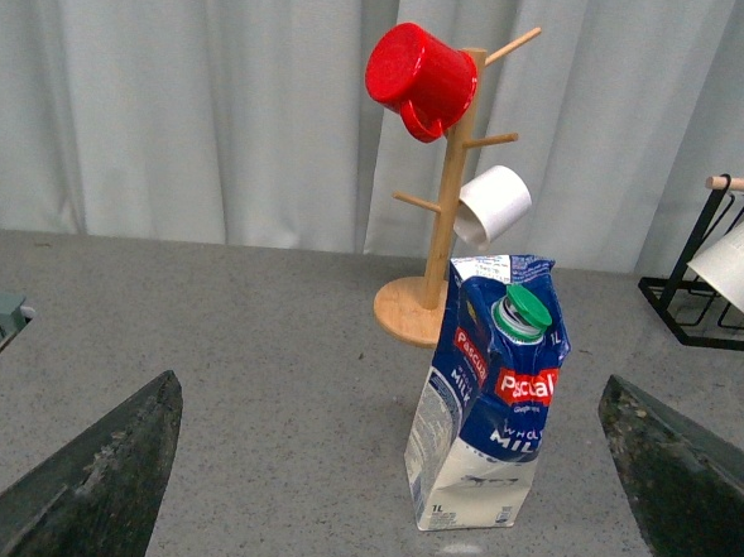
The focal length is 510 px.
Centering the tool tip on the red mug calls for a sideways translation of 6 cm right.
